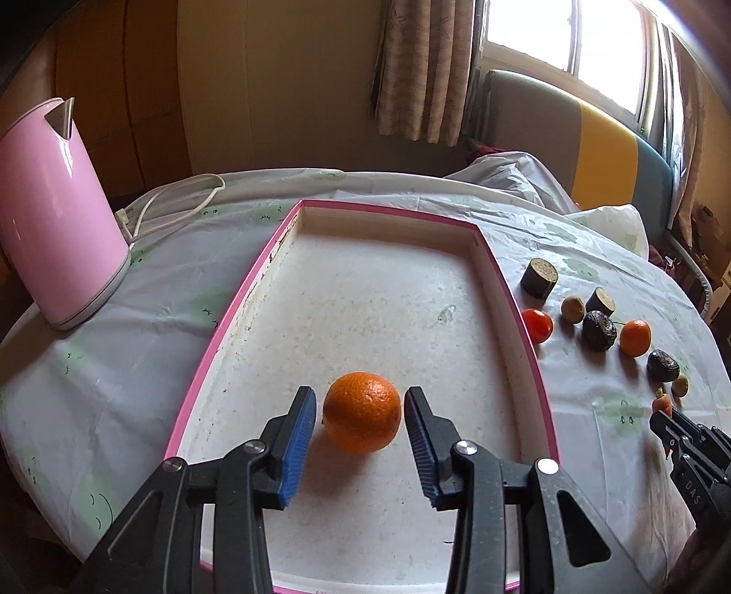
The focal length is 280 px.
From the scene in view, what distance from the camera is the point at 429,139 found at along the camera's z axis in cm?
83.6

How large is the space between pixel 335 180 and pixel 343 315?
0.24m

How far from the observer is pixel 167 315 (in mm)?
195

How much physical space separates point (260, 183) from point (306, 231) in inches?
5.81

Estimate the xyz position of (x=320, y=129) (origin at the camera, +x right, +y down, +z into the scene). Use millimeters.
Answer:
(-172, -847, 1036)

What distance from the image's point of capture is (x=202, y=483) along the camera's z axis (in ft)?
0.20

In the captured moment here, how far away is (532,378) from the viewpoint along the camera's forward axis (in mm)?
145

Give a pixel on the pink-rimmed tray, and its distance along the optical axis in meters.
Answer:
(256, 274), 0.190 meters

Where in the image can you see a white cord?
(203, 204)

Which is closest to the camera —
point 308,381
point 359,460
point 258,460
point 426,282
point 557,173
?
point 258,460

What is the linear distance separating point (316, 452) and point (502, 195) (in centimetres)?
45.8

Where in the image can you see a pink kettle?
[55, 210]

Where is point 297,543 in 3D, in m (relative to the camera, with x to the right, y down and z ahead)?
(-0.029, 0.106, 0.099)

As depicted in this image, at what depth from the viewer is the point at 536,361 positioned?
14.6 centimetres

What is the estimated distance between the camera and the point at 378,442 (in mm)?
115

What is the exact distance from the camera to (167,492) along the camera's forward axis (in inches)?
2.01

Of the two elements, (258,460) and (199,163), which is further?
(199,163)

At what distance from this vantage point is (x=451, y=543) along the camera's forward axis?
0.10 meters

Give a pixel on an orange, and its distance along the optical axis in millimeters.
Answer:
[362, 412], 110 millimeters

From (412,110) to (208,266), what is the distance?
3.014ft

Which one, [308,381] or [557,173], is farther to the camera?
[557,173]
